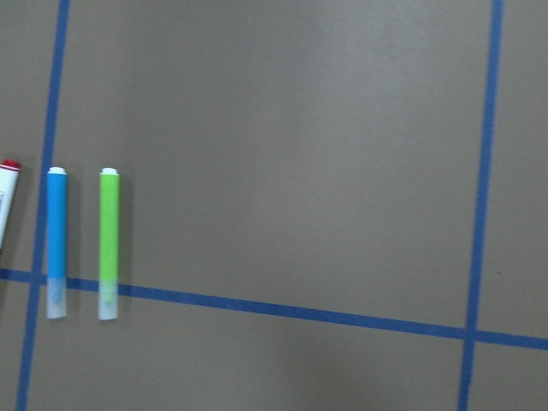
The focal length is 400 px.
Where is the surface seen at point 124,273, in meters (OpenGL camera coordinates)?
(-0.119, -0.055, -0.315)

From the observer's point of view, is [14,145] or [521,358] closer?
[521,358]

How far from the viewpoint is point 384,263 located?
30.2 cm

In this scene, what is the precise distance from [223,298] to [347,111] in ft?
0.57

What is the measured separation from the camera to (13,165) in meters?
0.32

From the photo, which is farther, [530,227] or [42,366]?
[42,366]

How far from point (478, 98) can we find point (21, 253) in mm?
383

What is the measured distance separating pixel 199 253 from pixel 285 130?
11.7 centimetres

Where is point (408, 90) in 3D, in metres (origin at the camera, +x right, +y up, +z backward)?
(0.103, 0.087, -0.302)

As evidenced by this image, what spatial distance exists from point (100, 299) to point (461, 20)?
35.8 centimetres

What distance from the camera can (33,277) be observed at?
32.1 cm

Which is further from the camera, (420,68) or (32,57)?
(32,57)

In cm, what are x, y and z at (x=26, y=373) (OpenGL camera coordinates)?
(-20.3, -13.9, -32.2)

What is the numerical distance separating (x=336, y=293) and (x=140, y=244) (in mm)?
158

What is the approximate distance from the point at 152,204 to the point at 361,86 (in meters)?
0.19

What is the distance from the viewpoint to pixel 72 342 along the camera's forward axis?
1.043ft

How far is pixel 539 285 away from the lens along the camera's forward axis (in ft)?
0.96

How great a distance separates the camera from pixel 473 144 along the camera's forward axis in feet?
0.99

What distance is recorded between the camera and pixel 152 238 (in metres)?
0.31

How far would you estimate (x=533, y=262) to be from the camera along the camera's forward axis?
0.29 m

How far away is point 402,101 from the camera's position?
302mm
